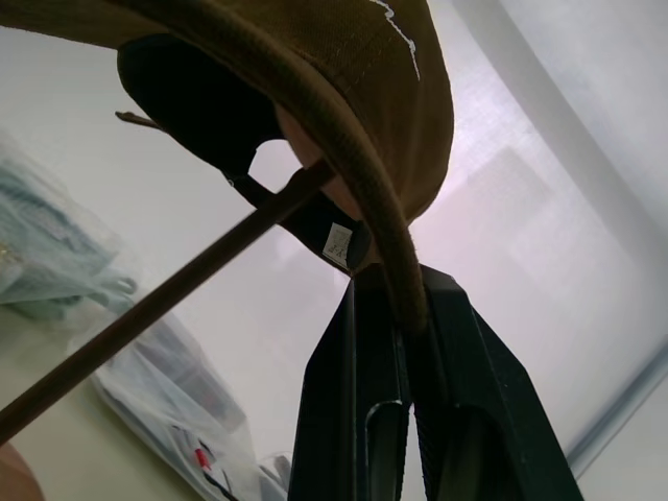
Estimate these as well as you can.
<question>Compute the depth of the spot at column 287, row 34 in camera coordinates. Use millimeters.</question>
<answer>About 92 mm from the camera.</answer>
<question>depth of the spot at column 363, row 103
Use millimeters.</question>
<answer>96 mm, roughly.</answer>
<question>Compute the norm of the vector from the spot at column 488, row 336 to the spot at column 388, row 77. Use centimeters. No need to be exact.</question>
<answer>My estimate is 7 cm.</answer>
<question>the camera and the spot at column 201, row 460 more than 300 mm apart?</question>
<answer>Yep.</answer>
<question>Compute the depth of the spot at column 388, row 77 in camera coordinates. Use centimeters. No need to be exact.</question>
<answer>10 cm from the camera.</answer>
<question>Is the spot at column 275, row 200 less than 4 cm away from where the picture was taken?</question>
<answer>Nope.</answer>
